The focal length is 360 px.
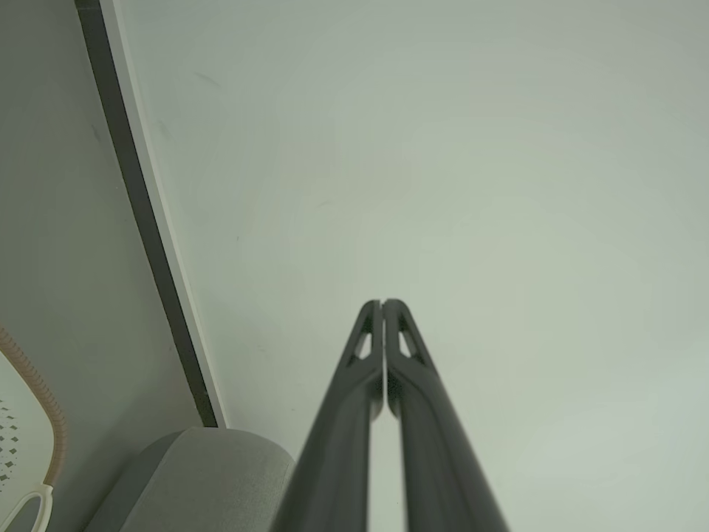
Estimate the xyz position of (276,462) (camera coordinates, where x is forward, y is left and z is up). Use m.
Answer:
(0.668, 0.147, -0.372)

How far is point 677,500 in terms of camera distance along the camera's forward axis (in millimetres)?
937

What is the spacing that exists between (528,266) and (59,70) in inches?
33.13

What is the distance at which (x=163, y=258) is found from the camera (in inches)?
29.32

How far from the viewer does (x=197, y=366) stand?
2.832 ft

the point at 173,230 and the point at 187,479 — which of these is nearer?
the point at 187,479

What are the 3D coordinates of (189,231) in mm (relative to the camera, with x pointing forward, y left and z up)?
(723, 321, 66)

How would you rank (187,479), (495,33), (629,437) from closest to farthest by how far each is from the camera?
(495,33), (187,479), (629,437)

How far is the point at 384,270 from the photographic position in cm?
72.2

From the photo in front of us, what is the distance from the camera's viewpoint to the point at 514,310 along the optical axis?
28.70 inches

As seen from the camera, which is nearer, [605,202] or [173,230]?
[605,202]

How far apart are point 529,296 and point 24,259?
83.8cm

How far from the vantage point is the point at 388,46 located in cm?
55.9

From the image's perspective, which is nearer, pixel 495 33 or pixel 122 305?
pixel 495 33

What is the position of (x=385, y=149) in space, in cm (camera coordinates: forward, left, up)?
(62.4, -5.4, 19.9)

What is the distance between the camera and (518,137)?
0.59 meters

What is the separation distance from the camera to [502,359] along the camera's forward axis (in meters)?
0.78

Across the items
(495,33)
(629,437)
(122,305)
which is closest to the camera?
(495,33)

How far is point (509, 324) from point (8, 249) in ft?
2.76

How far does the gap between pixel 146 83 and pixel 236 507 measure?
71.1 centimetres

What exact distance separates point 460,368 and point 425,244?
318 mm

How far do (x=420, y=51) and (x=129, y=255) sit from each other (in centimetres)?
63.0

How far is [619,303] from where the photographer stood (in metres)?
0.69
